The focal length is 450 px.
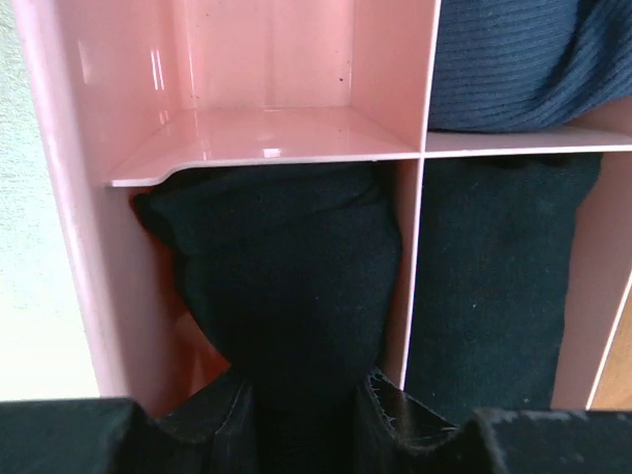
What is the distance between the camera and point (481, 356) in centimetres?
11.3

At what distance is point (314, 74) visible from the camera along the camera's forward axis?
14.7 centimetres

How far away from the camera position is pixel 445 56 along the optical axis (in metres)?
0.100

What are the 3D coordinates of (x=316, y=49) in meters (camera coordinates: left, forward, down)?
(0.000, 0.145, -0.060)

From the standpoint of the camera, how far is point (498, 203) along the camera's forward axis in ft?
0.329

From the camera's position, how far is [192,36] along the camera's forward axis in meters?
0.139

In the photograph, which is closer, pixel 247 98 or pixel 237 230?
pixel 237 230

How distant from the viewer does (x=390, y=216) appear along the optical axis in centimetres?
10.2

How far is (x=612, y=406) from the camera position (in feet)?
0.493

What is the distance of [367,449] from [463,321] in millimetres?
43

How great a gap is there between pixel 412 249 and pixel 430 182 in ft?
0.050

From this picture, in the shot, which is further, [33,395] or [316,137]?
[33,395]

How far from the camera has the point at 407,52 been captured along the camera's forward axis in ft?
0.323

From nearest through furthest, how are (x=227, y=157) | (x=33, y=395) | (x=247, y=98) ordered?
(x=227, y=157) → (x=247, y=98) → (x=33, y=395)

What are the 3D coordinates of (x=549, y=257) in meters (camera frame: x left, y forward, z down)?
(-0.056, 0.108, 0.005)

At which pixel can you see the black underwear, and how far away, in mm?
(291,268), 97 mm

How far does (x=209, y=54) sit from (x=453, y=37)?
78 millimetres

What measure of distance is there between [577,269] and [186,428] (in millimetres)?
110
